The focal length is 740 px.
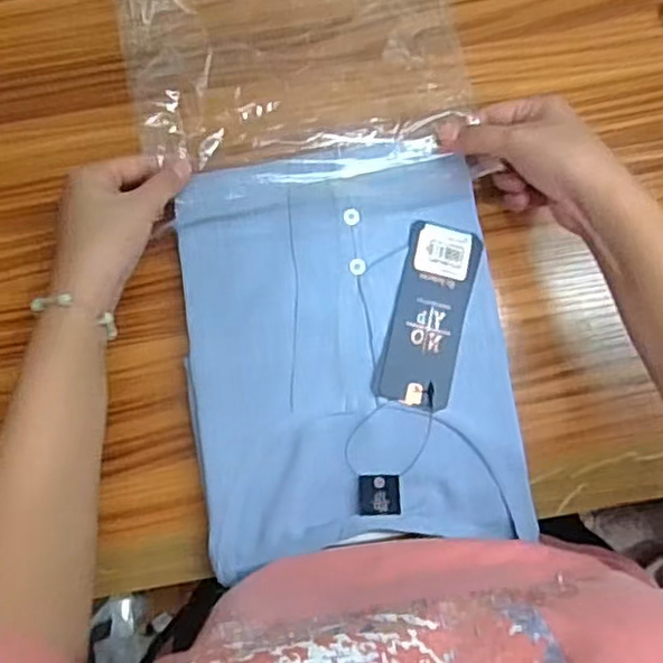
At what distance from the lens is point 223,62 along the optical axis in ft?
1.62

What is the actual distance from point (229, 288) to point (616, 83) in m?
0.33

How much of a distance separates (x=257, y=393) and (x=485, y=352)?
0.15 m

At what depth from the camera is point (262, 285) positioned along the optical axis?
1.627 ft

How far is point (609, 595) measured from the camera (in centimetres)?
28.4

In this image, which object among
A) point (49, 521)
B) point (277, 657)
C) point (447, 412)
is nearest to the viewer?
point (277, 657)

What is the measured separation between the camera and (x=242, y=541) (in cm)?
47.6

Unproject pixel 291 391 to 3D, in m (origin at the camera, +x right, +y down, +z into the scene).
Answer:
(-0.027, 0.038, 0.489)

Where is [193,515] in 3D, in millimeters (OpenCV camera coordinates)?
(-94, 123, 508)

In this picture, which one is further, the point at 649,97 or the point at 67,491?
the point at 649,97

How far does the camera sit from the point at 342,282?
0.49m

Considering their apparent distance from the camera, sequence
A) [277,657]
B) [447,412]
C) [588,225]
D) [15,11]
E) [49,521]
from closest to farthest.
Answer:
1. [277,657]
2. [49,521]
3. [588,225]
4. [447,412]
5. [15,11]

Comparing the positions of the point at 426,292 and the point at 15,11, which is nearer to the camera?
the point at 426,292

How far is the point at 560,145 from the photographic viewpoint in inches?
16.97

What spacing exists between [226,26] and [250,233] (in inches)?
5.81

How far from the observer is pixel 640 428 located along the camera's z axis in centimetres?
52.7

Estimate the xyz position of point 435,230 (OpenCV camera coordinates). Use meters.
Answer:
(0.069, -0.069, 0.498)

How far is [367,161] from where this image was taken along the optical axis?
1.601 ft

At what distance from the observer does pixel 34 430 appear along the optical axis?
38.0 cm

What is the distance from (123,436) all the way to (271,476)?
0.349 ft

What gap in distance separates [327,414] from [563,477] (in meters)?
0.17

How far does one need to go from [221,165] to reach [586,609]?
0.34 metres

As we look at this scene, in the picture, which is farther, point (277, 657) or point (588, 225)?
point (588, 225)
